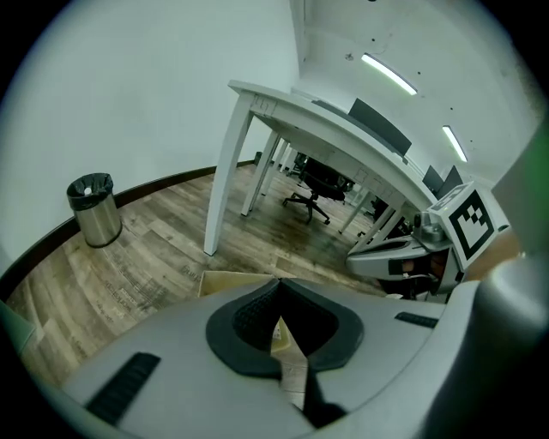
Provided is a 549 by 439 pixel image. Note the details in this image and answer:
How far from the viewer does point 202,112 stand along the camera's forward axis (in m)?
0.851

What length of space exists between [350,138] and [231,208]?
990mm

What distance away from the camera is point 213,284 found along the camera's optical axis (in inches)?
17.83

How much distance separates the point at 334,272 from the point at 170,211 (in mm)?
1310

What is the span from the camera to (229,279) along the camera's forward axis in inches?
18.74

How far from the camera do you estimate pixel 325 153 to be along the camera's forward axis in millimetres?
785

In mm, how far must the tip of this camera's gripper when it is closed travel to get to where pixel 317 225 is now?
1485

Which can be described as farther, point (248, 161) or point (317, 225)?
point (248, 161)

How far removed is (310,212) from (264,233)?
2.370ft

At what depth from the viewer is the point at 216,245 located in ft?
2.149

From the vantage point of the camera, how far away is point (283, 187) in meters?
2.205

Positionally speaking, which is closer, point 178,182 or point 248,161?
point 178,182

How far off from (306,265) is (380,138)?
105.2 cm

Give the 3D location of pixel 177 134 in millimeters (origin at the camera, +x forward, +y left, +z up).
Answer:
(761, 774, 646)

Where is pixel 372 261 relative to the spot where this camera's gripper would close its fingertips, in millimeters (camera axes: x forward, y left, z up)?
(22, -108, -1)

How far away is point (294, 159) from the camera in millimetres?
3213

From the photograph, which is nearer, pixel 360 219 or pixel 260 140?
pixel 260 140

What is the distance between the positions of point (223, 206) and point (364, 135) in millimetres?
556

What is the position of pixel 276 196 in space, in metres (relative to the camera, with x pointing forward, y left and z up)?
(1.721, 0.008, 0.268)

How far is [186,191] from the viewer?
0.996m

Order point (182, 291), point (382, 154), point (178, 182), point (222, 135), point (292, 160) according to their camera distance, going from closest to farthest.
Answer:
1. point (382, 154)
2. point (182, 291)
3. point (178, 182)
4. point (222, 135)
5. point (292, 160)

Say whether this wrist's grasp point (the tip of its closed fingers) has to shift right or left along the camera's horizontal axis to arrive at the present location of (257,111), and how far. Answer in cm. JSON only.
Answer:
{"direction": "left", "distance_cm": 6.6}

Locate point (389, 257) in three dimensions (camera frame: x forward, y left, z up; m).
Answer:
(0.120, -0.132, -0.048)

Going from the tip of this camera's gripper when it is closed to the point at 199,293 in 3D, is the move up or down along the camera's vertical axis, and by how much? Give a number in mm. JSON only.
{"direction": "down", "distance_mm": 196}

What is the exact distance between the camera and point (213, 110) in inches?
36.80

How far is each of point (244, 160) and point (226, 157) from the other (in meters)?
2.066

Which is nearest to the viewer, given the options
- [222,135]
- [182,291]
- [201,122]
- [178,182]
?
[182,291]
